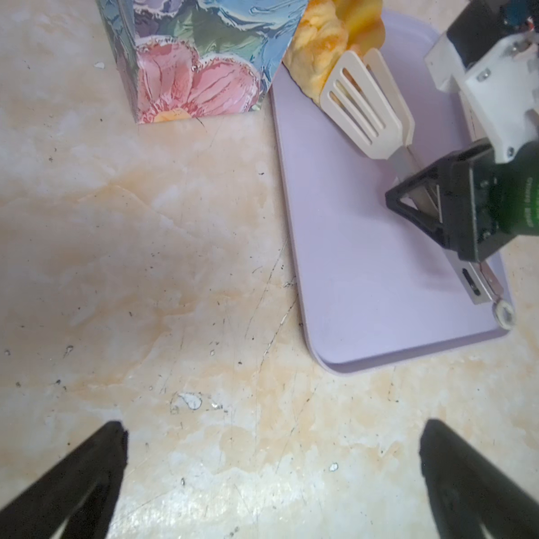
How far forward along the tool axis does the floral paper bag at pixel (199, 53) sit relative to the gripper's fingertips? Answer in m. Leave out the unit.
Answer:
0.175
How far do the fingertips need to slide left or right to match up with the floral paper bag? Answer in m.
Answer:
0.046 to the left
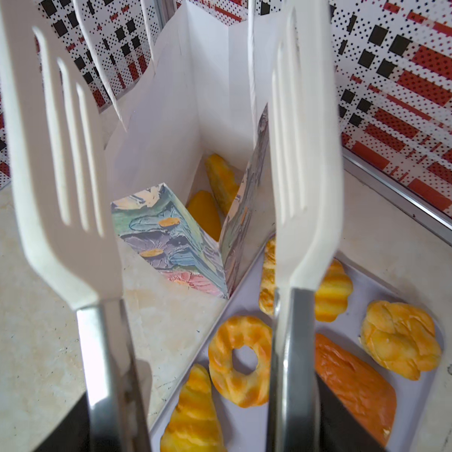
How far forward along the tool axis does the tray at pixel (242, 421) sit relative to the gripper's fingertips? Answer in m. Leave out the unit.
Answer:
0.126
How far do the fingertips need to slide left or right to match up with the golden braided roll at pixel (242, 330)? Answer in m.
Answer:
0.057 to the right
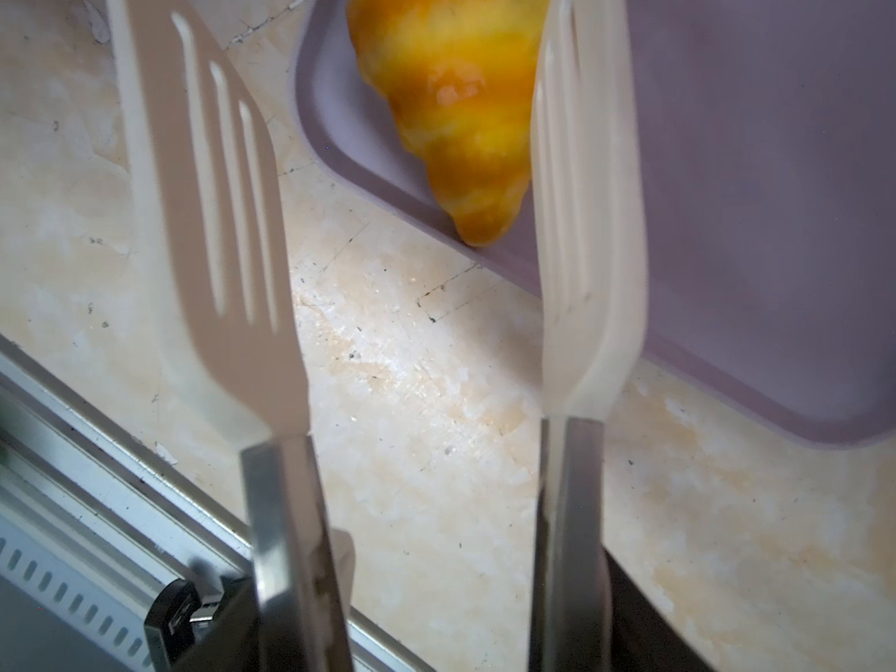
How far forward along the tool axis does the lilac tray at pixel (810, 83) sit relative to the gripper's fingertips? Answer in m. Leave out the unit.
Answer:
0.093
How far do the fingertips need to slide left or right to match up with the lilac tray? Answer in m.
Answer:
0.134 to the right
